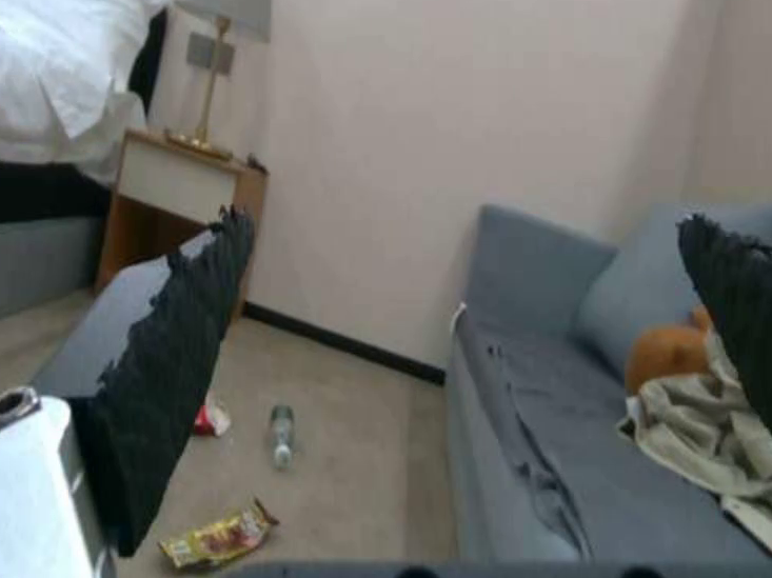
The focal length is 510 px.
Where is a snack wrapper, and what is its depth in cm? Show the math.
Location: (210, 545)
Edges: (172, 561), (272, 517)
Span in pixels = √((272 - 172)² + (561 - 517)²) = 109 px
Physical span ≈ 19.0 cm
Distance from the camera = focal length × physical span / span in pixels = 510 × 19.0 / 109 = 88.9 cm
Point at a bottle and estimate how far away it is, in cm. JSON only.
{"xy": [283, 421], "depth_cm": 123.9}
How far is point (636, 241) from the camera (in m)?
1.681
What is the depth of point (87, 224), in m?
1.673
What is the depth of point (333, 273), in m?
2.046
